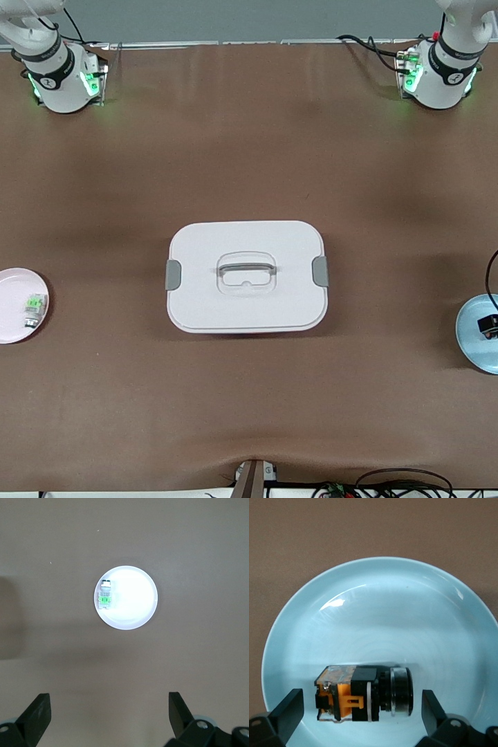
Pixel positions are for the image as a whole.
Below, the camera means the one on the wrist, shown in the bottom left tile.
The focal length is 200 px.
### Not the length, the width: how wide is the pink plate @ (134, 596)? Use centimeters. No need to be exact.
18 cm

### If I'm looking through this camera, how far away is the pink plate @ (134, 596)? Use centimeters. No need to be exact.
59 cm

